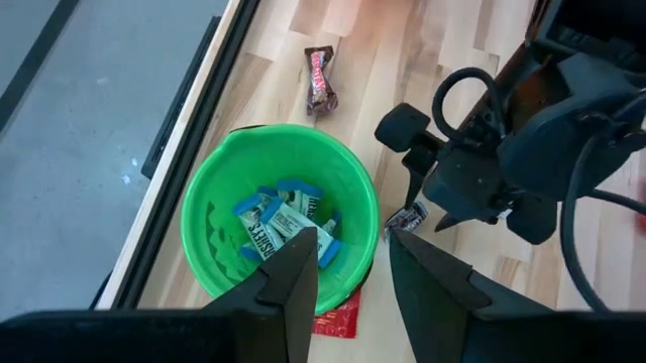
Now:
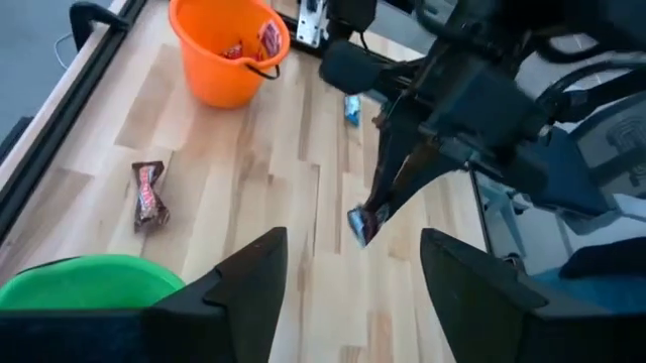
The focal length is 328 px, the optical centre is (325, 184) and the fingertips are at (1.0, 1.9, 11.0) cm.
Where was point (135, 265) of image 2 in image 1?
[314, 136]
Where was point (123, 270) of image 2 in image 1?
[305, 140]
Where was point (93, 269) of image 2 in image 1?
[281, 135]
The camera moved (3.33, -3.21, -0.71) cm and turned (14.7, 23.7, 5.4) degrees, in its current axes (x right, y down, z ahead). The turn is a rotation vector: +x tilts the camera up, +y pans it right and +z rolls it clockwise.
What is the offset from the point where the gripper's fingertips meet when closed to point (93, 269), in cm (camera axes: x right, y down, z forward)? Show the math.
Same point in image 1: (281, 135)
Lens distortion: small
Without the rotation = (281, 135) rotated by (-14.7, -23.7, -5.4) degrees = (124, 232)
Parallax in y = 232 − 269 = -37 px
Pixels from centre = 232 − 184 = 48 px
Depth = (focal length × move down − pixels from centre × move ahead) ÷ parallax = (328 × (-3.21) − 48 × (-0.71)) ÷ (-37) = (-1052.88 − (-34.08)) ÷ (-37) = -1018.8 ÷ (-37) = 27.5 cm
Right of the camera ≈ -19.7 cm
Down from the camera ≈ 7.3 cm
Offset = (right, down, depth) − fingertips = (-19.7, 7.3, 27.5) − (1.0, 1.9, 11.0) = (-20.7, 5.4, 16.5) cm
Between the fingers? no
